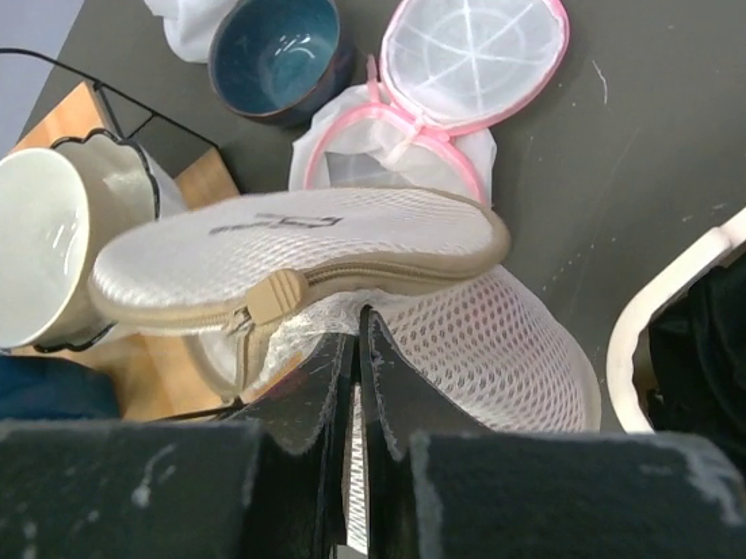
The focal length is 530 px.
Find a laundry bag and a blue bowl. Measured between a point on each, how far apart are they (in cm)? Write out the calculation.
Laundry bag: at (475, 37), depth: about 47.3 cm
Blue bowl: at (280, 50), depth: about 54.1 cm
Gap across the image: about 18.7 cm
Depth gap = 54.1 - 47.3 = 6.8 cm
Total distance = sqrt(gap across the image^2 + depth gap^2) = sqrt(18.7^2 + 6.8^2) = 19.9 cm
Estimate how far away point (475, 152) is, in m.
0.436
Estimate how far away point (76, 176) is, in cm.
29.1
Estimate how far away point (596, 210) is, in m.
0.414
